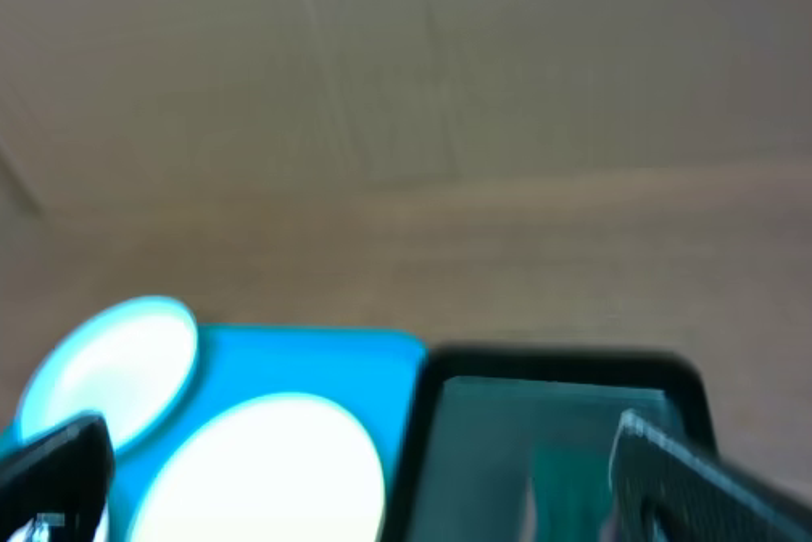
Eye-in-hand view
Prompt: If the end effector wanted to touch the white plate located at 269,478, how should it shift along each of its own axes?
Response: Left by 7.0 centimetres, then down by 25.3 centimetres, then forward by 21.8 centimetres.

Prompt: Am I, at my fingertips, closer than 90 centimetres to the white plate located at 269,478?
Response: Yep.

